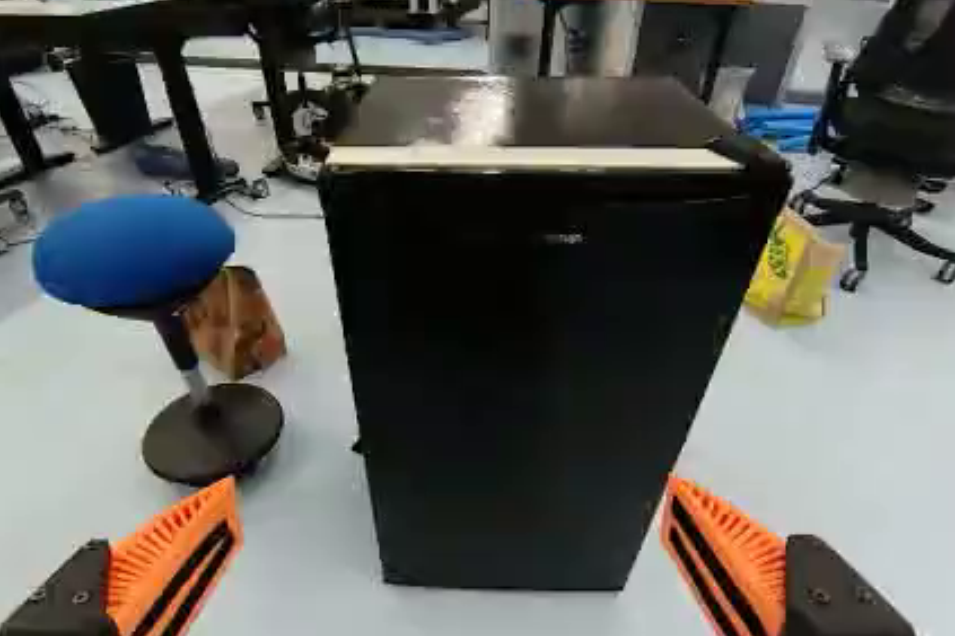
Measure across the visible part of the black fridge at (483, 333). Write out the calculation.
Actual span ≈ 44.1 cm
Edge pixels: (344, 333), (728, 333)
Span in the image = 728 − 344 = 384 px
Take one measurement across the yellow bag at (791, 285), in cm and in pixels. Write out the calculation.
Actual span ≈ 27.9 cm
Edge pixels: (777, 322), (814, 228)
Span in the image = √((814 − 777)² + (322 − 228)²) = 101 px
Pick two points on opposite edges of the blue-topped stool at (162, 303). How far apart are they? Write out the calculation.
Actual span ≈ 56.9 cm
Edge pixels: (101, 200), (258, 462)
Span in the image = √((258 − 101)² + (462 − 200)²) = 305 px
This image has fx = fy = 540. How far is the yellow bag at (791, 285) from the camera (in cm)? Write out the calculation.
Depth = focal length × actual span ÷ span in the image = 540 × 27.9 ÷ 101 = 149.2 cm
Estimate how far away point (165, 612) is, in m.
0.14
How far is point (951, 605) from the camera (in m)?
0.96
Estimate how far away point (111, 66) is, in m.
2.87
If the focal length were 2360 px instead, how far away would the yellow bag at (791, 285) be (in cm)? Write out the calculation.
Depth = focal length × actual span ÷ span in the image = 2360 × 27.9 ÷ 101 = 651.9 cm
